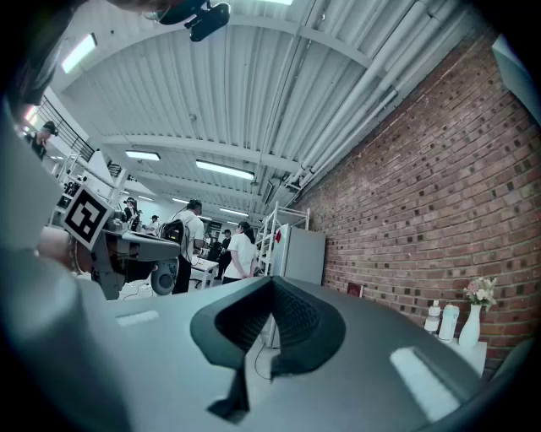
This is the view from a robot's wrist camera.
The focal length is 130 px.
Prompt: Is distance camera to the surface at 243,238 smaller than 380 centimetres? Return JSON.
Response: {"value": true}

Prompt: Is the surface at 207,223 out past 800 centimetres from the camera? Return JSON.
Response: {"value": false}

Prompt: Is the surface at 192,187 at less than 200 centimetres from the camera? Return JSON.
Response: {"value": false}

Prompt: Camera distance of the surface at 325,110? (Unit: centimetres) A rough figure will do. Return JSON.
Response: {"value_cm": 131}

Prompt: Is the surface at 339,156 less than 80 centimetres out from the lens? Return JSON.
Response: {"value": false}

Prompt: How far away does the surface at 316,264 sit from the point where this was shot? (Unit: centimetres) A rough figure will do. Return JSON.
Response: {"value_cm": 141}

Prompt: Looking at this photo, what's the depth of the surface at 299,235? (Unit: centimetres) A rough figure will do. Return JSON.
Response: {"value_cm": 146}

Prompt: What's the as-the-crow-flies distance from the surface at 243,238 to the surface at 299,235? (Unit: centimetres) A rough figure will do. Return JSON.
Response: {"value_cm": 70}

